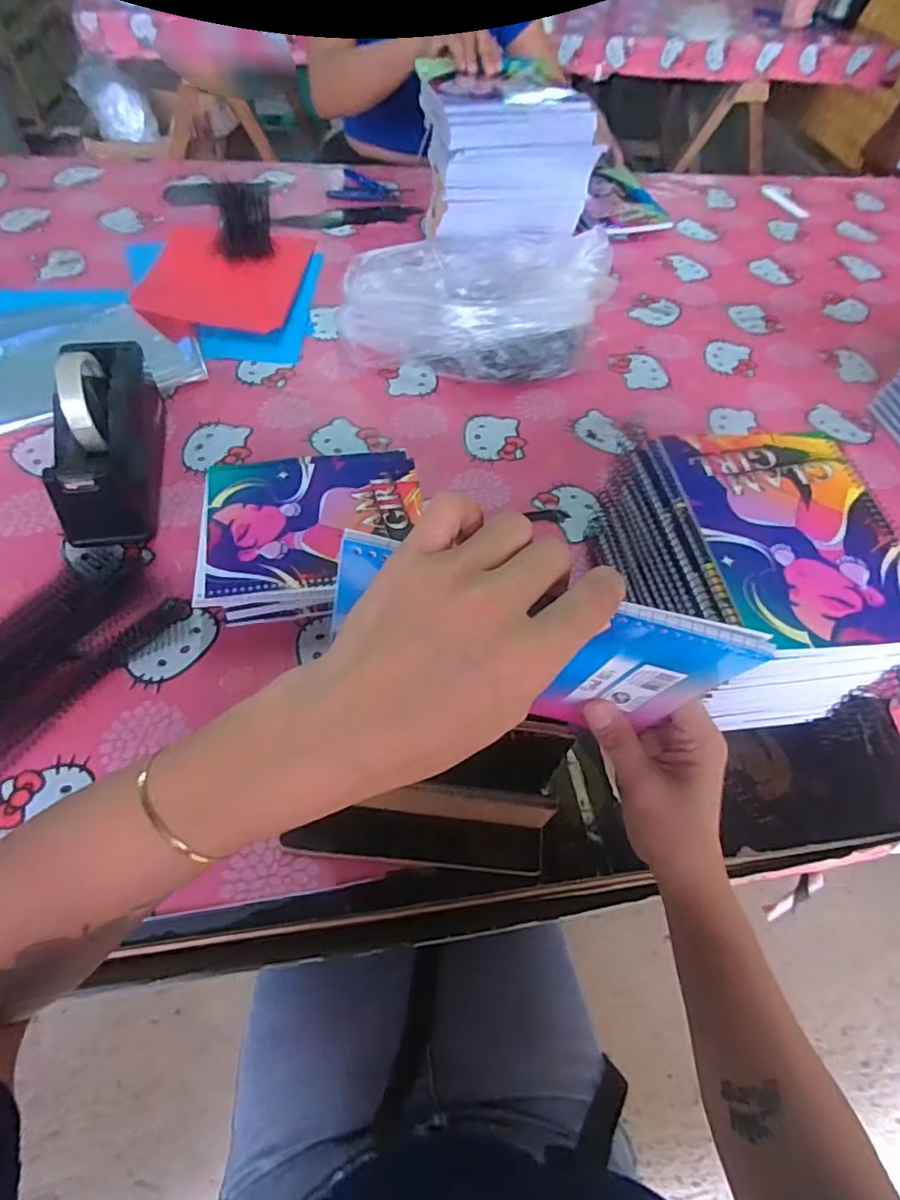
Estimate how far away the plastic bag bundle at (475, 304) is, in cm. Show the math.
Edges: (339, 308), (611, 292)
Actual span ≈ 35.6 cm
Span in pixels = sqrt((611 - 339)^2 + (308 - 292)^2) = 272 px
Focal length ≈ 590 px
Distance from the camera = focal length * actual span / span in pixels = 590 * 35.6 / 272 = 77.2 cm
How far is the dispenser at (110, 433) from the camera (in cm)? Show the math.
Edges: (113, 342), (99, 547)
Actual span ≈ 20.1 cm
Span in pixels = sqrt((113 - 99)^2 + (547 - 342)^2) = 205 px
Distance from the camera = focal length * actual span / span in pixels = 590 * 20.1 / 205 = 57.8 cm
